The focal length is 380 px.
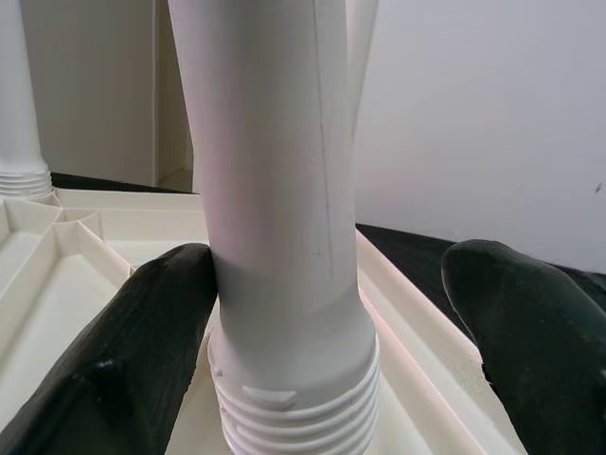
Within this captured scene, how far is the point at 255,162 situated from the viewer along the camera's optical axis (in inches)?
3.00

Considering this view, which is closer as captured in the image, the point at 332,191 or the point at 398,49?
the point at 332,191

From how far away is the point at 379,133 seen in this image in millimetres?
401

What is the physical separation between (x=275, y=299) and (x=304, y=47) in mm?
52

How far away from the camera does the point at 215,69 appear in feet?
0.23

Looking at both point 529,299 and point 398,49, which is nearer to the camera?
point 529,299

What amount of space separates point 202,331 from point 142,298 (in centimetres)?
2.1

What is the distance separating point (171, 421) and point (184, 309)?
0.80 inches

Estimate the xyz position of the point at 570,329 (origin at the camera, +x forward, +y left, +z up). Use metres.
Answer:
(0.062, -0.044, -0.017)

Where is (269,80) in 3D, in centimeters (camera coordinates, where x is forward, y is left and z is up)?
(7.1, 0.6, 2.6)

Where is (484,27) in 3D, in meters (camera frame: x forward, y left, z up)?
(0.366, -0.174, 0.188)

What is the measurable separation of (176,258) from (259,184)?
0.96 inches

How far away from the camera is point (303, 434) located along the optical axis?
3.48 inches

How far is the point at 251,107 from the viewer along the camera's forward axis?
72mm

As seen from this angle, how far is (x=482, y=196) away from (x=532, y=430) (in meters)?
0.37

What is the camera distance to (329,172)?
0.264 feet

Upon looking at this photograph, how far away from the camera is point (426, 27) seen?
375 millimetres

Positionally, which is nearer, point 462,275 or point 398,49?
point 462,275

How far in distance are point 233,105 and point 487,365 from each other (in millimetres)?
75

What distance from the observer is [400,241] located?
42.1cm

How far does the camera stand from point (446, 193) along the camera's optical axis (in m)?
0.40
